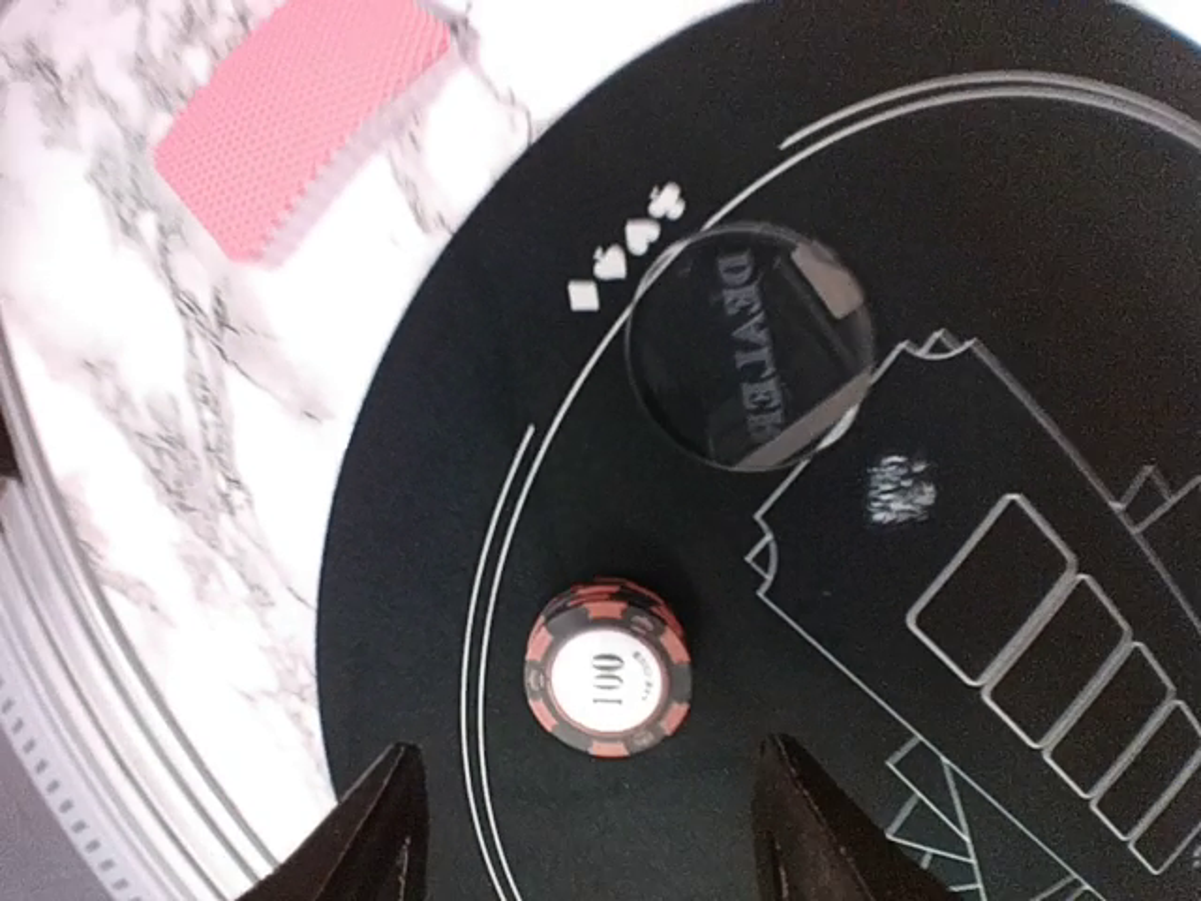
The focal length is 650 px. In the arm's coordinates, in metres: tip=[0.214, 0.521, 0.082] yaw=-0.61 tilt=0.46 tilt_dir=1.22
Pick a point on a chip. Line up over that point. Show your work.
Chip: at (607, 652)
Spot straight below the gripper: (617, 668)
Gap right in the image ≈ -0.002 m
Gap up in the image ≈ 0.003 m
Image right, in the arm's axes = (cos(yaw), sin(yaw)) = (cos(-0.61), sin(-0.61)) = (0.820, -0.573)
Image up, in the arm's axes = (-sin(yaw), cos(yaw)) = (0.573, 0.820)
Move = gap right × image right + gap up × image up = -0.002 × (0.820, -0.573) + 0.003 × (0.573, 0.820) = (0.000, 0.004) m
Target = tip + move = (0.214, 0.521) + (0.000, 0.004) = (0.214, 0.525) m
Length of the move = √(0.000² + 0.004²) = 0.004 m
Already lined up (within 0.02 m)? 0.004 < 0.02, so yes
